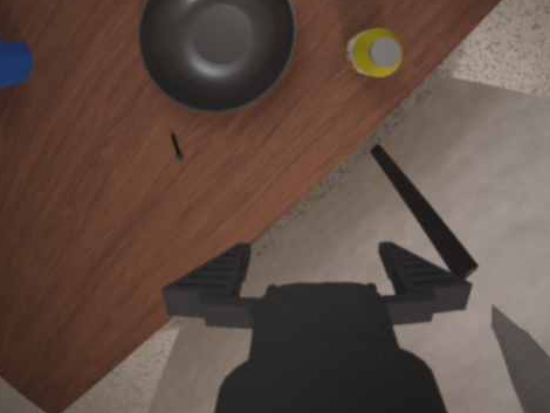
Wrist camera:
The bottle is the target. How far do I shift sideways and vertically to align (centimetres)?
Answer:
right by 6.6 centimetres; up by 9.3 centimetres
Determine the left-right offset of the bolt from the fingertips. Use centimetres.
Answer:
left by 17.1 centimetres
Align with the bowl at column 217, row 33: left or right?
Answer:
left
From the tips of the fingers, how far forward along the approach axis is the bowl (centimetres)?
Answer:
29.8 centimetres
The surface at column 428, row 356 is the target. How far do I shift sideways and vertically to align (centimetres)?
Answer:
right by 18.3 centimetres; down by 31.9 centimetres
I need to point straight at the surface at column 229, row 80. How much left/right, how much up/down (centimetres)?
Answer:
left by 9.3 centimetres; up by 5.9 centimetres
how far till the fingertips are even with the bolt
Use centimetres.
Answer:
29.5 centimetres
